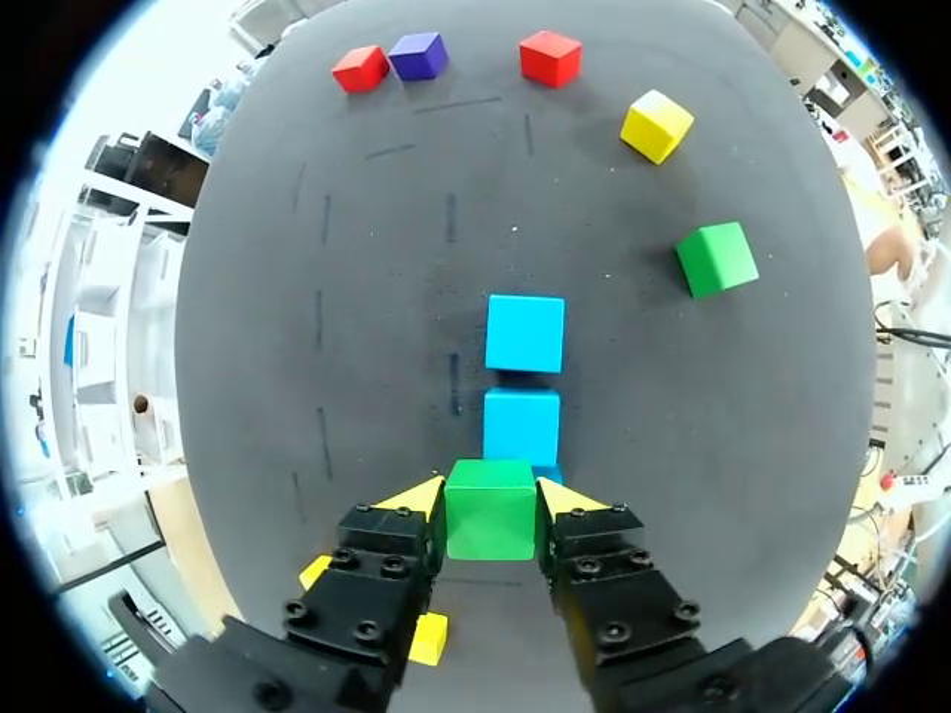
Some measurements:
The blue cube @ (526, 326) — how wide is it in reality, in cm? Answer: 2.9 cm or so.
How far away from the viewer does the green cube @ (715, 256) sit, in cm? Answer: 10.9 cm or so.
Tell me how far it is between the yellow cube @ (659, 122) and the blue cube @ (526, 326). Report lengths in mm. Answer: Around 134 mm.
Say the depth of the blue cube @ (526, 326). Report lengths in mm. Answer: Approximately 121 mm.
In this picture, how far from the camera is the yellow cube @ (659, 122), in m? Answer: The yellow cube @ (659, 122) sits about 0.109 m away.
